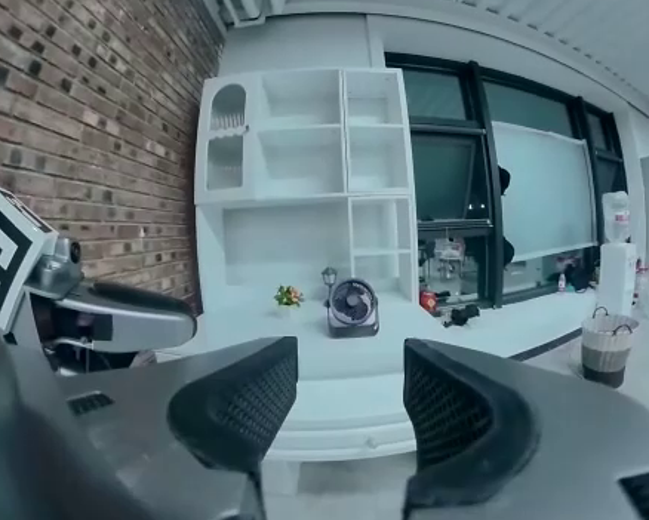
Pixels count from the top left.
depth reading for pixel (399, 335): 717 mm
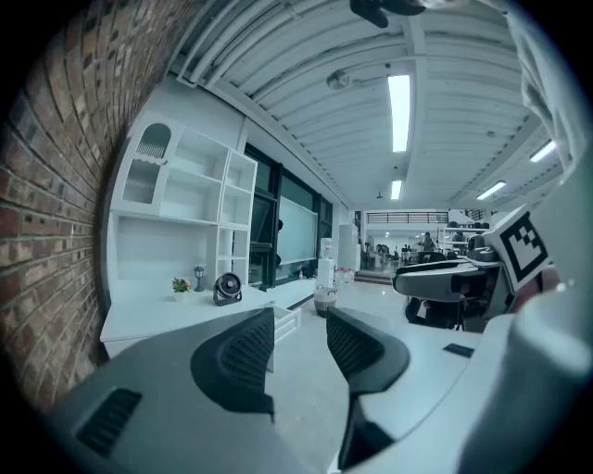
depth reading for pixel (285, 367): 1003 mm
